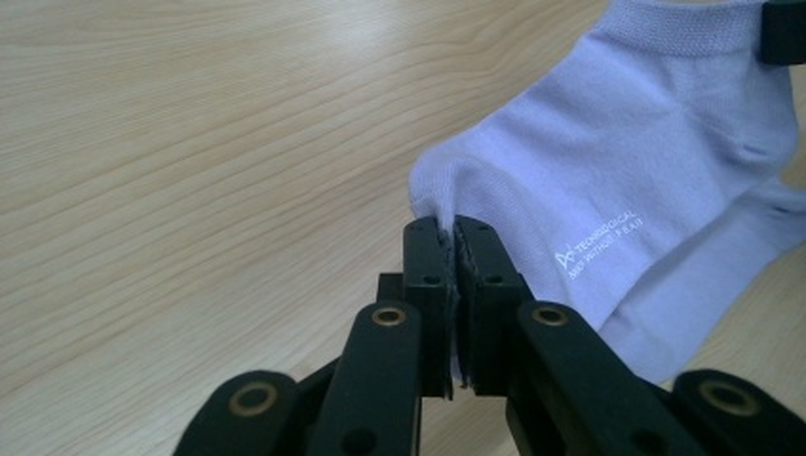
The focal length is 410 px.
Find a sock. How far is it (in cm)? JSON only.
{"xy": [611, 160], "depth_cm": 15.0}
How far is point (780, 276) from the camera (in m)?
0.202
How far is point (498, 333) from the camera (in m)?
0.079
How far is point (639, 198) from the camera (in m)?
0.149
